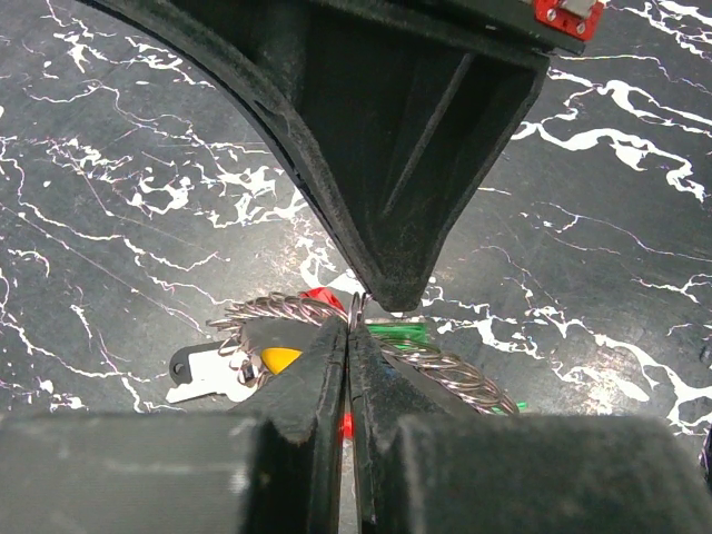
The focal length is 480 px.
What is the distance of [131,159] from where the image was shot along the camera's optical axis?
33.0 centimetres

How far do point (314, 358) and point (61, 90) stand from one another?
0.38 m

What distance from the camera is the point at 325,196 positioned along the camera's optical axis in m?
0.11

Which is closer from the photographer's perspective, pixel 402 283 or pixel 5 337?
pixel 402 283

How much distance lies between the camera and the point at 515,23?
92 millimetres

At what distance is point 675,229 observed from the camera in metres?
0.26

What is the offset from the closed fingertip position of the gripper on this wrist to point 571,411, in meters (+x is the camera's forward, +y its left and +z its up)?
(0.078, -0.105, -0.049)

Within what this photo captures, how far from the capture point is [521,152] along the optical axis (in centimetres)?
29.3

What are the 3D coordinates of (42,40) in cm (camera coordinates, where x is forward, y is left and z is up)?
(40.0, 26.3, 19.0)

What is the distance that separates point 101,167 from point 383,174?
0.28m

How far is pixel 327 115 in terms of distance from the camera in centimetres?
10.5

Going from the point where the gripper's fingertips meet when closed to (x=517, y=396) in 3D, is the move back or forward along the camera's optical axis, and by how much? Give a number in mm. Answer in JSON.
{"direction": "forward", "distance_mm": 84}

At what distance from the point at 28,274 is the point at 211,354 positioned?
0.14m

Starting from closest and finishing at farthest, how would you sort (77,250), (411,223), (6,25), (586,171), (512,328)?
(411,223), (512,328), (586,171), (77,250), (6,25)

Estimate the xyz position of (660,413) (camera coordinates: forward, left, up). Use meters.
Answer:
(0.222, -0.142, -0.068)

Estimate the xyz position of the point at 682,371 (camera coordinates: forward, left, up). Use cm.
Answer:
(22.9, -15.7, -5.0)

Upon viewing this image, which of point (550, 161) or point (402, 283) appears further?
point (550, 161)

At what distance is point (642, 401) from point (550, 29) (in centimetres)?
19.5

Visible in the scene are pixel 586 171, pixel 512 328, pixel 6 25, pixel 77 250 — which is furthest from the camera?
pixel 6 25

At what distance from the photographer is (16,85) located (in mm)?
380

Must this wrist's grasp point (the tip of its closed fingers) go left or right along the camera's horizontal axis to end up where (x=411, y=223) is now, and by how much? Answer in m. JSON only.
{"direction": "right", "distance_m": 0.018}

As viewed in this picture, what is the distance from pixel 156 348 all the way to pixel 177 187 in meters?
0.11

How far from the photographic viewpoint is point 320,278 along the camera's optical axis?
0.27 metres

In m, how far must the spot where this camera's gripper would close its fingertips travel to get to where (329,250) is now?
0.13

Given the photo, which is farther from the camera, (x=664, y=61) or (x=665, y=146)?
(x=664, y=61)

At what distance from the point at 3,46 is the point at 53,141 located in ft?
0.45

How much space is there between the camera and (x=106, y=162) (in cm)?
33.2
